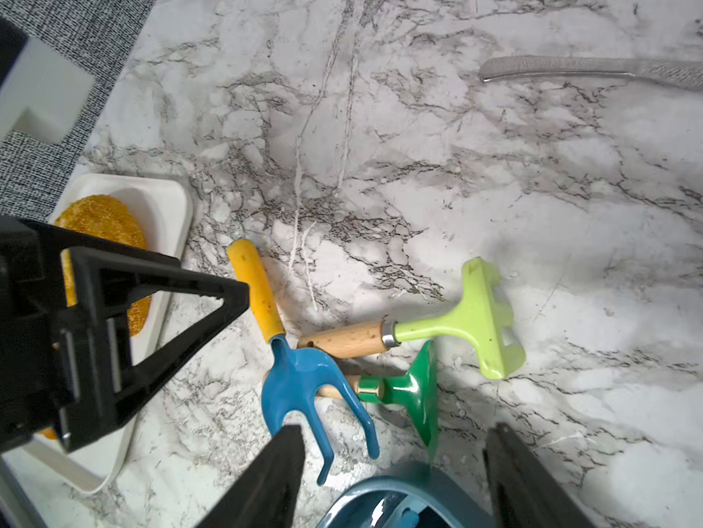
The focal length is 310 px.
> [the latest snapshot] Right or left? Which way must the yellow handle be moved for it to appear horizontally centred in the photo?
right
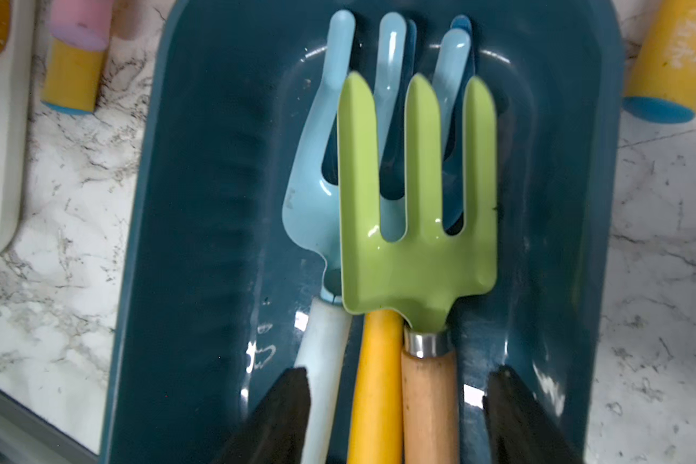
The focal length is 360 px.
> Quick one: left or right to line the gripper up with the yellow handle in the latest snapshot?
right
